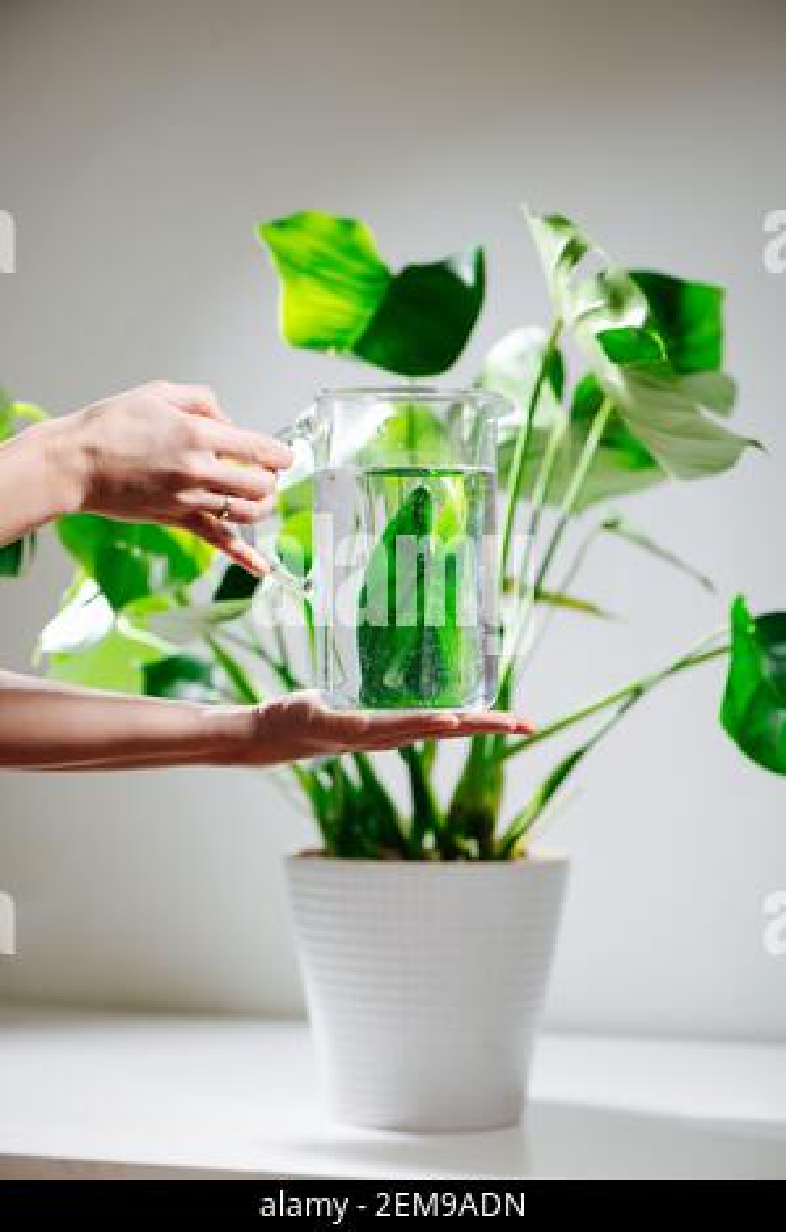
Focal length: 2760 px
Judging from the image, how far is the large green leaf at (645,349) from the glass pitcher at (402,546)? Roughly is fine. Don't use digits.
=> Forty-three centimetres.
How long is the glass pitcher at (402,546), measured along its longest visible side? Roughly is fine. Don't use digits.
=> Seventeen centimetres.
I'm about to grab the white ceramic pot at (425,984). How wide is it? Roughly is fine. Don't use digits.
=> Nineteen centimetres.
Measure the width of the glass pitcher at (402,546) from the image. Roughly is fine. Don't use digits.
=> Twelve centimetres.
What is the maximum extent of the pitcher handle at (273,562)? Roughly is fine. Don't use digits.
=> Ten centimetres.
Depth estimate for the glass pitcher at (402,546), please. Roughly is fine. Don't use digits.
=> One hundred forty-eight centimetres.
